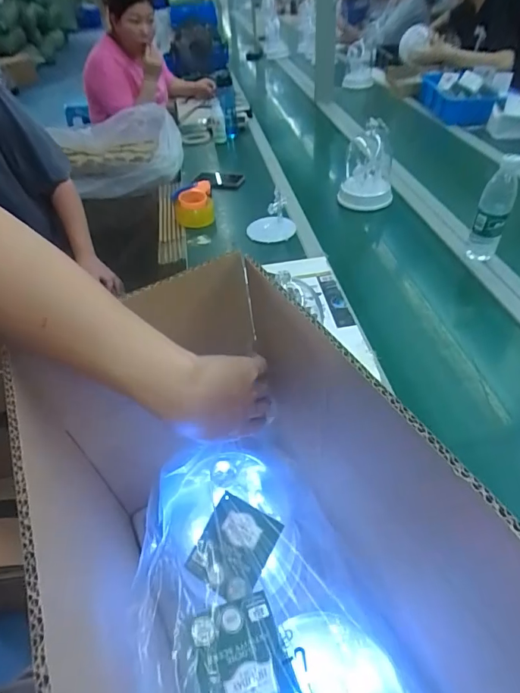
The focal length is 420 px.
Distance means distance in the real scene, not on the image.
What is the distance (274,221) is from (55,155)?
616mm

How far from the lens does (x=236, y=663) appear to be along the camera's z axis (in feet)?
0.907

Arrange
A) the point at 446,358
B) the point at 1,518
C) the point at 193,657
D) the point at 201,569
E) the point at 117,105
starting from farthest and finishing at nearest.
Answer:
the point at 117,105 > the point at 1,518 > the point at 446,358 > the point at 201,569 > the point at 193,657

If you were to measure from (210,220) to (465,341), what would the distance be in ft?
2.697

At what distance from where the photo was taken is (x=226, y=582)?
1.106 feet

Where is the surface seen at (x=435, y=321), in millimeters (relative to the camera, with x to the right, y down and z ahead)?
(350, -49, 842)

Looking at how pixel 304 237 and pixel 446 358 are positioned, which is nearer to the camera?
pixel 446 358

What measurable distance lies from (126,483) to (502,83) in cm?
225.2

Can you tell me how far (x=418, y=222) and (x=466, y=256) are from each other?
0.845 feet

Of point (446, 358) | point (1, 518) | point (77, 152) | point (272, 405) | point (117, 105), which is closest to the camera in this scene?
point (272, 405)

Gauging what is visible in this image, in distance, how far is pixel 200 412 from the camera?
324 millimetres

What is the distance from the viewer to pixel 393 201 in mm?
1234

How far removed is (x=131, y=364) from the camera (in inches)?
11.72

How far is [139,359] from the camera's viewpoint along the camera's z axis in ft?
0.979

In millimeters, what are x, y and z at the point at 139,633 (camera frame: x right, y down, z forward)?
(-75, 179, 264)

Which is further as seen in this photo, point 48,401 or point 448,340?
point 448,340

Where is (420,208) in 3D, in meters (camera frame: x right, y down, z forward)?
(0.474, -0.407, 1.251)

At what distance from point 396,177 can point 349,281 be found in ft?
1.329

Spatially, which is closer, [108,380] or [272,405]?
[108,380]

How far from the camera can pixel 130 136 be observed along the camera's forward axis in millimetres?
1598

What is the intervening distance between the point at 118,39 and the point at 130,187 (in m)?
0.550

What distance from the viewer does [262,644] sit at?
289 mm

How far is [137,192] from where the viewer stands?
150.0 centimetres
